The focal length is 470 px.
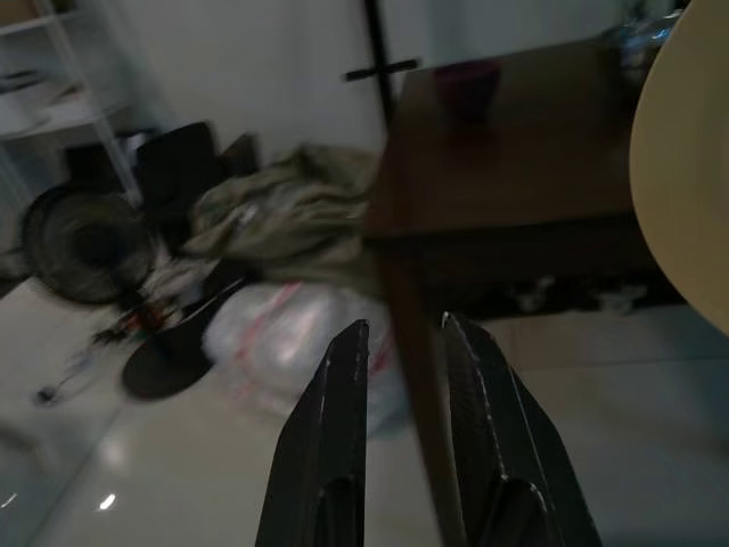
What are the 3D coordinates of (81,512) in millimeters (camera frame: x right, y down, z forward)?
(-608, 504, 984)

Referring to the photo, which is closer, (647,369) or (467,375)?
(467,375)

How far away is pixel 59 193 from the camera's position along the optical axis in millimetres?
1053

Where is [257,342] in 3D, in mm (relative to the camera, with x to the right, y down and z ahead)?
(-232, 144, 975)

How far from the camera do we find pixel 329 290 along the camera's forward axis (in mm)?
1009

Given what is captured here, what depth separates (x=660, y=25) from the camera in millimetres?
540

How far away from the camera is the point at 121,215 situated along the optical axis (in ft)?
3.618

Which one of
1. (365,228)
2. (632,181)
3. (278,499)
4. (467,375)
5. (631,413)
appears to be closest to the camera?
(278,499)

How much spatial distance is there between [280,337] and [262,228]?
0.269 metres

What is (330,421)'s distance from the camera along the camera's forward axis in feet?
0.247

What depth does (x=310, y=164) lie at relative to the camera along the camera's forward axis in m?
1.232

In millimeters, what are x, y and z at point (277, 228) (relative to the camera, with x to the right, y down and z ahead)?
(-203, -101, 1037)

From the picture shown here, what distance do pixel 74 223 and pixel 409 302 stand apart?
0.962m

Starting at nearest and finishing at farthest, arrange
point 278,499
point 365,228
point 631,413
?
point 278,499, point 365,228, point 631,413

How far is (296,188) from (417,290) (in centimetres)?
85.1

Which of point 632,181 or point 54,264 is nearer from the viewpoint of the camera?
point 632,181

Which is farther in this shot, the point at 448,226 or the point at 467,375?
the point at 448,226

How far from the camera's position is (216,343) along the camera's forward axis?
1.069 metres

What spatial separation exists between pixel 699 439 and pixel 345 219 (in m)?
0.808

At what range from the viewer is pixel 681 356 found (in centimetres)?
100.5

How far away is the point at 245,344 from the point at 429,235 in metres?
0.702

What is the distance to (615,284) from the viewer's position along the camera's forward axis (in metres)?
1.126
